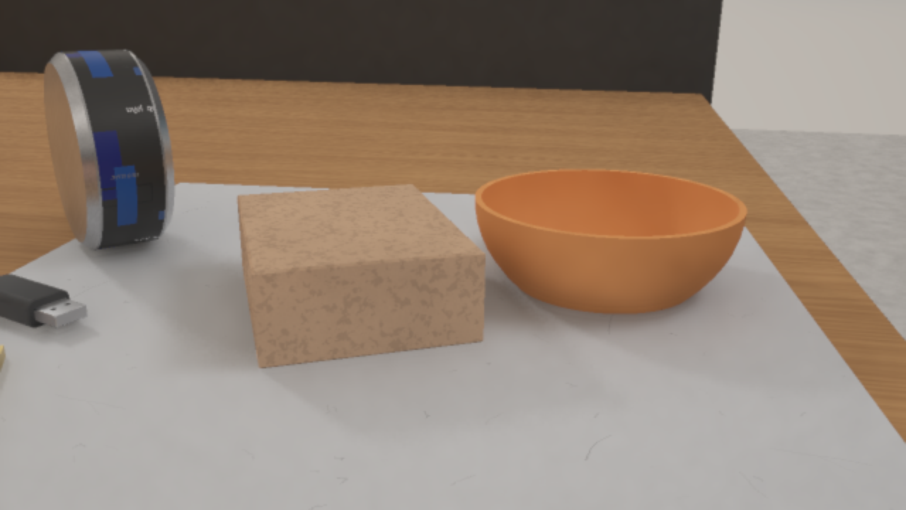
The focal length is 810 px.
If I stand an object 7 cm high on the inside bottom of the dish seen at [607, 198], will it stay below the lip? No
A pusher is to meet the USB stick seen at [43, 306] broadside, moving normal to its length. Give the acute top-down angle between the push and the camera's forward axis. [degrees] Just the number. 31
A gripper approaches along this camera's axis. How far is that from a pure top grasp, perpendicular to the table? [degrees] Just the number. 71
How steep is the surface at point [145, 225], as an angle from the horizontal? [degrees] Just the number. 49
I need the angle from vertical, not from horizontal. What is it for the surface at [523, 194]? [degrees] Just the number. 12
